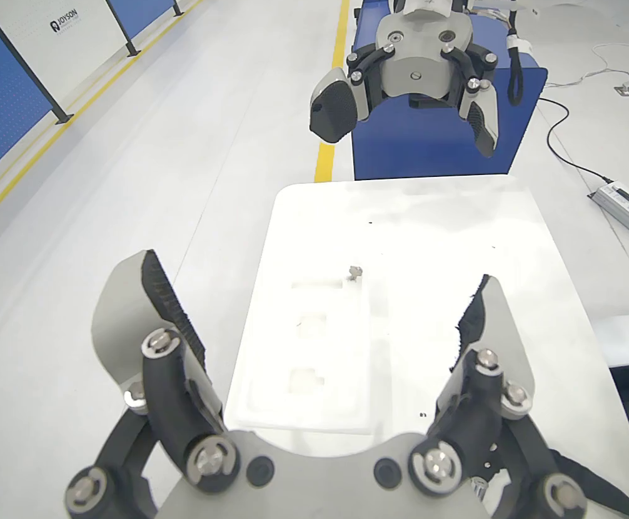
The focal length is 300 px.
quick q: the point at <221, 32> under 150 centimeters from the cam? nope
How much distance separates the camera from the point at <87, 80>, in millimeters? 3097 millimeters
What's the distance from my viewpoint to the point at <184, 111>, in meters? 2.455 meters
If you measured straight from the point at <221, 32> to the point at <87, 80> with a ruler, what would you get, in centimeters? 158.5 centimeters
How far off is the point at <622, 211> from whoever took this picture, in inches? 47.4 inches
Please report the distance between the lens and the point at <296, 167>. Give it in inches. 70.6 inches
